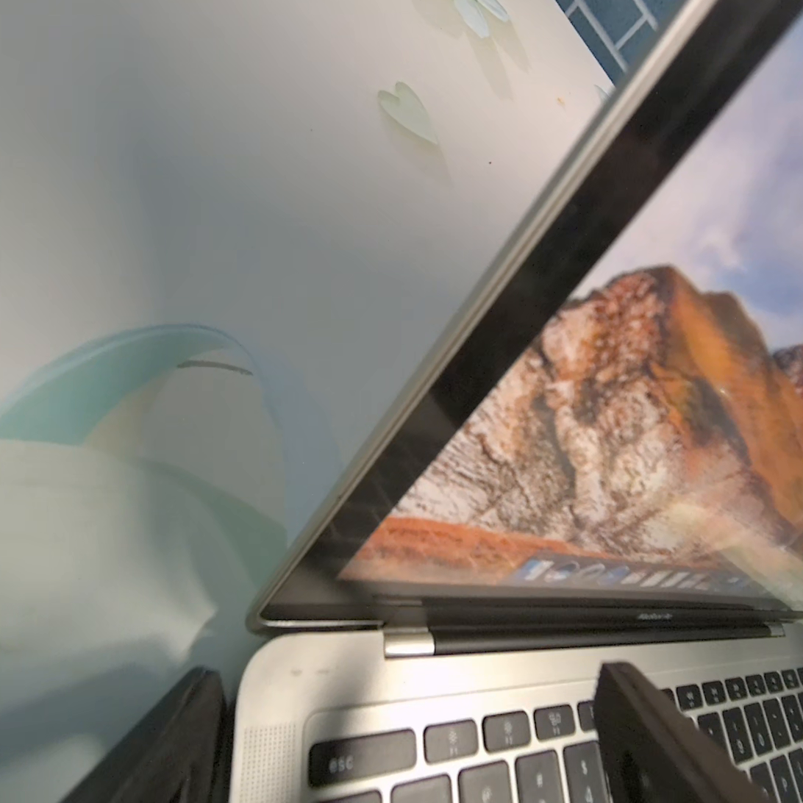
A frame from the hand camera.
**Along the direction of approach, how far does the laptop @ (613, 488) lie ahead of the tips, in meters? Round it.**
Approximately 0.02 meters

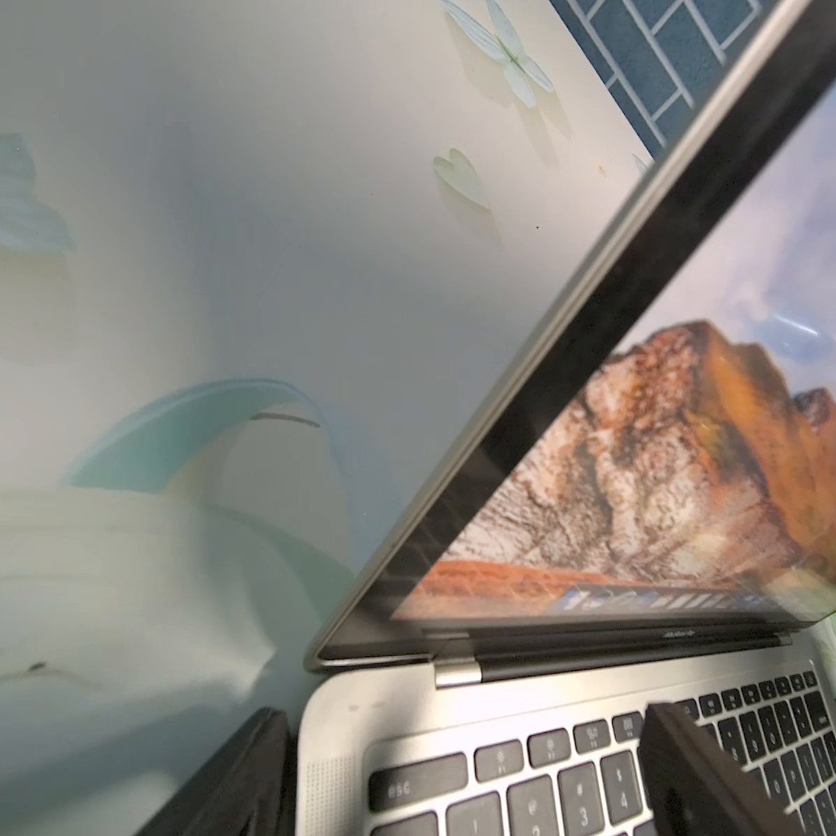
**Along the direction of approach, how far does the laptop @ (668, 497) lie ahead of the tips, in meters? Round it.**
Approximately 0.02 meters

